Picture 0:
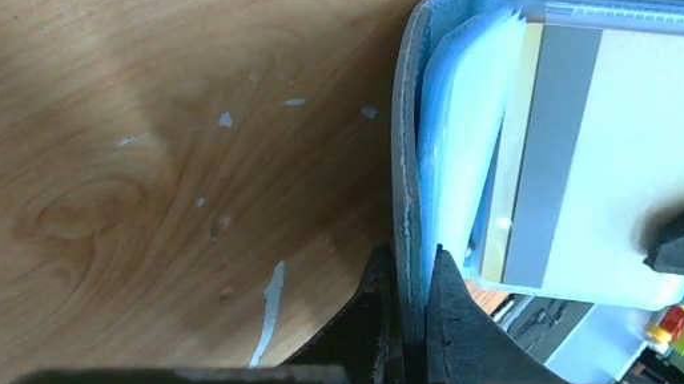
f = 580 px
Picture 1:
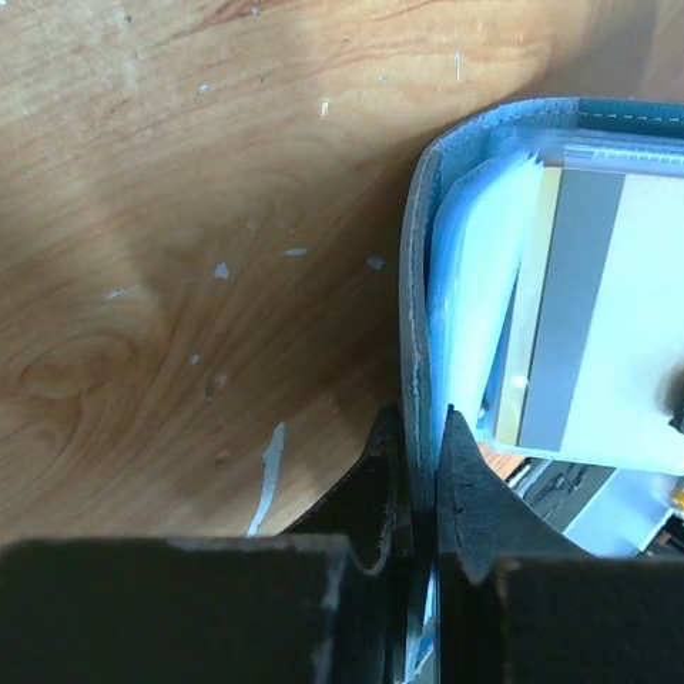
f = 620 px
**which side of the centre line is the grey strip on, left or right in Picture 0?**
right

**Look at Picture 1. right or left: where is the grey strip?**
right

